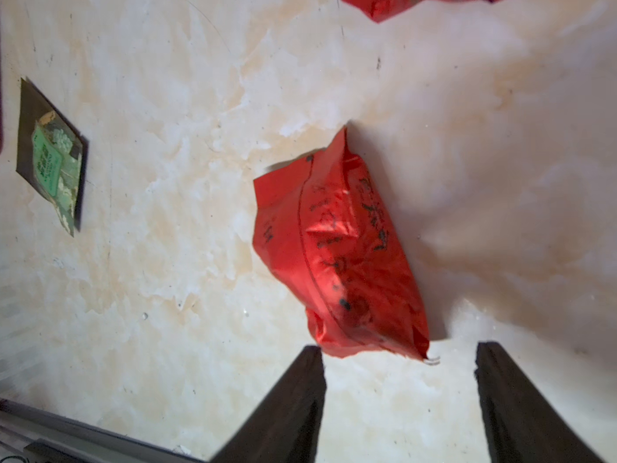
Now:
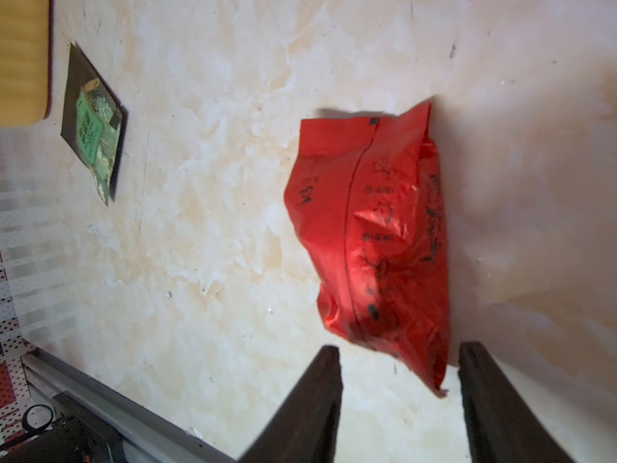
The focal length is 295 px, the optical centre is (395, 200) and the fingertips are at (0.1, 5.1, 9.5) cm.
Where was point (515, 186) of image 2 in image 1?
[439, 170]
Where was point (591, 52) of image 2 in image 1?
[481, 57]
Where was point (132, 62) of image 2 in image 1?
[89, 92]
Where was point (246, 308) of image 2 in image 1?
[223, 315]
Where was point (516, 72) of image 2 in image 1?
[429, 77]
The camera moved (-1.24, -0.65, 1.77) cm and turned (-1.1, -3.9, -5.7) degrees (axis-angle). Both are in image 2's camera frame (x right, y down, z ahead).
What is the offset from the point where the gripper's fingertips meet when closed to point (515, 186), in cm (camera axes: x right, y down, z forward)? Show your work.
Same point in image 1: (439, 170)
Lens distortion: small
Without the rotation = (439, 170) rotated by (1.1, 3.9, 5.7) degrees = (463, 169)
Disparity in x = 463 - 515 = -52 px
Pixels from centre = 463 - 395 = 68 px
Depth = (focal length * move right - pixels from centre * move ahead) / disparity = (295 * (-1.24) - 68 * 1.77) / (-52) = (-365.8 - 120.36) / (-52) = -486.16 / (-52) = 9.3 cm
Right of the camera = (x - centre x) * depth / focal length = (515 - 395) * 9.3 / 295 = 3.8 cm
Down from the camera = (y - centre y) * depth / focal length = (186 - 200) * 9.3 / 295 = -0.4 cm
From the fingertips = (right, down, depth) - fingertips = (3.8, -0.4, 9.3) - (0.1, 5.1, 9.5) = (3.7, -5.5, -0.2) cm
Between the fingers? no
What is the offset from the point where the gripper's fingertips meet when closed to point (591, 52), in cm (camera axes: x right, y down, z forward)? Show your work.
Same point in image 1: (481, 57)
Lens distortion: small
Without the rotation = (481, 57) rotated by (1.1, 3.9, 5.7) degrees = (519, 57)
Disparity in x = 519 - 591 = -72 px
Pixels from centre = 519 - 395 = 124 px
Depth = (focal length * move right - pixels from centre * move ahead) / disparity = (295 * (-1.24) - 124 * 1.77) / (-72) = (-365.8 - 219.48) / (-72) = -585.28 / (-72) = 8.1 cm
Right of the camera: about 5.4 cm
Down from the camera: about -3.8 cm
From the fingertips = (right, down, depth) - fingertips = (5.4, -3.8, 8.1) - (0.1, 5.1, 9.5) = (5.3, -8.9, -1.4) cm
Between the fingers? no
